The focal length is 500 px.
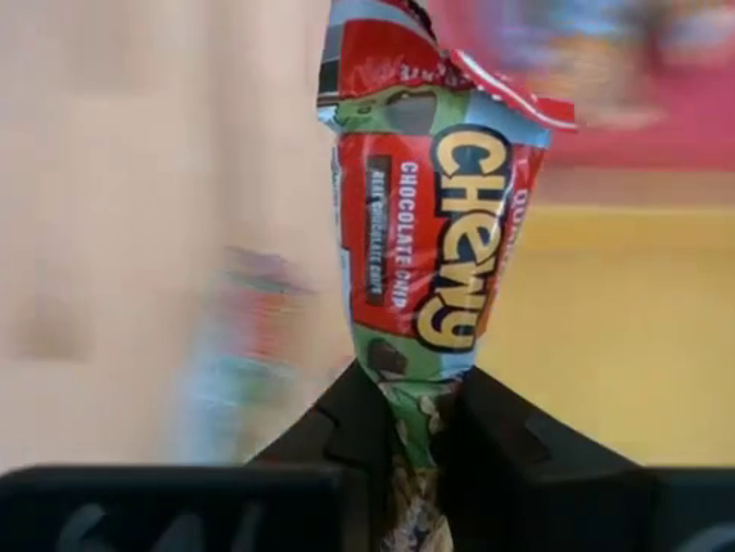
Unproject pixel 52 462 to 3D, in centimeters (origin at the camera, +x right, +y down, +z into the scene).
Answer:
(-15.3, 9.0, 23.4)

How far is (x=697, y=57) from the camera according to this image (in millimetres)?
256

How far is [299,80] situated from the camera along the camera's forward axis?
244 millimetres

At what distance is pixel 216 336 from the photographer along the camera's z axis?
240 millimetres

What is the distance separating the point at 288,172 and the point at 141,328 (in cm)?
10.5

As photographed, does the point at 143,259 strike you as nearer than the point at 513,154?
No

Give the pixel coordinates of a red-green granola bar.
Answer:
[434, 230]

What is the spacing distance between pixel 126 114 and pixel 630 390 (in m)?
0.286

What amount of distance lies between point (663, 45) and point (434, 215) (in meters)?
0.256

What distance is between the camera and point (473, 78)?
2.58 inches

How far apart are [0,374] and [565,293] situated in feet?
0.921

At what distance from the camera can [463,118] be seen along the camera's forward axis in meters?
0.065

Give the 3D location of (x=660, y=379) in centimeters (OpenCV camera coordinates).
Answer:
(14.9, 5.3, 25.3)

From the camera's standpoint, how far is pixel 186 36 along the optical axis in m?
0.240

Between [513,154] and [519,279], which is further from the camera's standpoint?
[519,279]

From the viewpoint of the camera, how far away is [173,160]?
0.785ft

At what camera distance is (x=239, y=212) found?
0.241m
